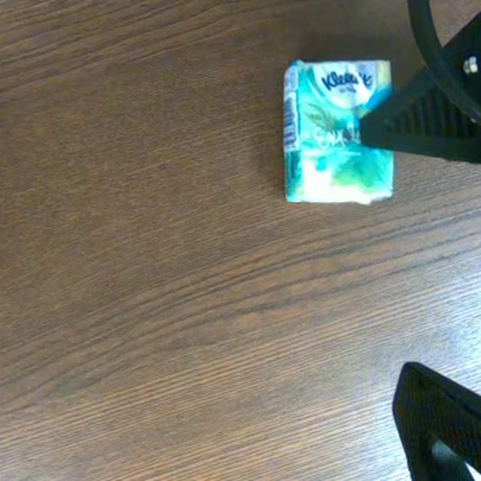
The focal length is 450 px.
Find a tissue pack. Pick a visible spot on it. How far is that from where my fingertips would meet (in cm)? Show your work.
Where the fingertips would meet: pixel (172, 391), depth ≈ 9.5 cm
Tissue pack: pixel (338, 172), depth ≈ 24.2 cm
Forward = object depth − fingertip depth = 24.2 − 9.5 = 14.7 cm
Right of the fingertips ≈ 8.7 cm
Down from the fingertips ≈ -6.5 cm
Straight-line distance = √(forward² + right² + down²) = √(14.7² + 8.7² + (-6.5)²) = 18.3 cm
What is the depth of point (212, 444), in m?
0.263
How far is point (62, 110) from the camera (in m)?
0.261
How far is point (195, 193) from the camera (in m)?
0.264
